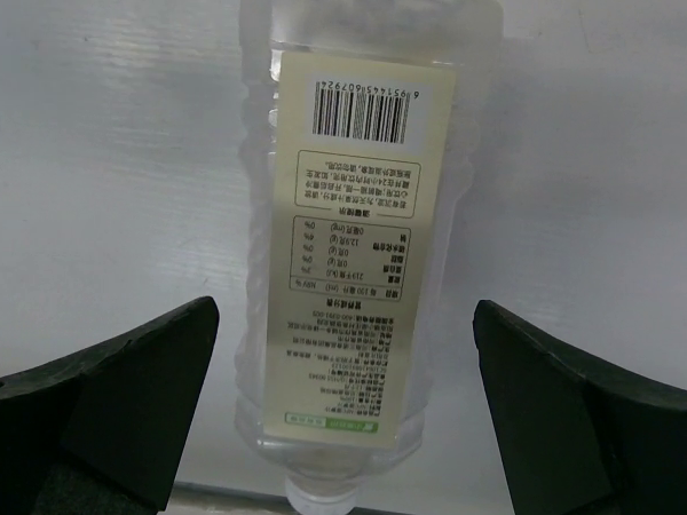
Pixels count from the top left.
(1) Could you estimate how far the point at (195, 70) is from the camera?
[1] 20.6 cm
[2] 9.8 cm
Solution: [1] 20.6 cm
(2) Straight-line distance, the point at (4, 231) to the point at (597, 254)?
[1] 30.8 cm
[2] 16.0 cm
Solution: [1] 30.8 cm
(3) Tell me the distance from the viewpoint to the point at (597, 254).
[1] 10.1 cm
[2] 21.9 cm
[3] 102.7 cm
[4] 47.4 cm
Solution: [2] 21.9 cm
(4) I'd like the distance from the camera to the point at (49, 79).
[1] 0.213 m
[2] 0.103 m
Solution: [1] 0.213 m
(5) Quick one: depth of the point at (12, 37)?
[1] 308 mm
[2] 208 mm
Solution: [2] 208 mm
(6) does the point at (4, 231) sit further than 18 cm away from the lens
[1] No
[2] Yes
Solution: [2] Yes
